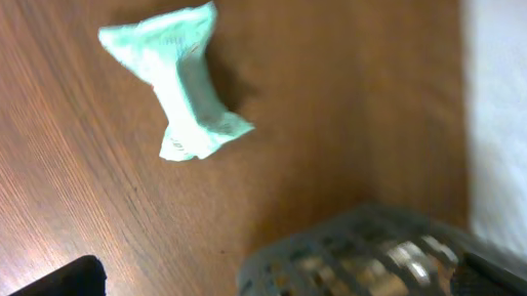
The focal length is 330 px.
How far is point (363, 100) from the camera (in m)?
0.362
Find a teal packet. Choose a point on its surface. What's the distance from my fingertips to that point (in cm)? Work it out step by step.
Where the fingertips would meet: at (287, 274), depth ≈ 9.5 cm
Teal packet: at (157, 46), depth ≈ 24.0 cm
Ahead = object depth - fingertip depth = 24.0 - 9.5 = 14.5 cm
Right of the fingertips ≈ -9.6 cm
Down from the fingertips ≈ -11.4 cm
Distance = √(ahead² + right² + down²) = √(14.5² + (-9.6)² + (-11.4)²) = 20.8 cm
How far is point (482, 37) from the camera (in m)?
0.376
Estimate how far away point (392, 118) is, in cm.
38.2
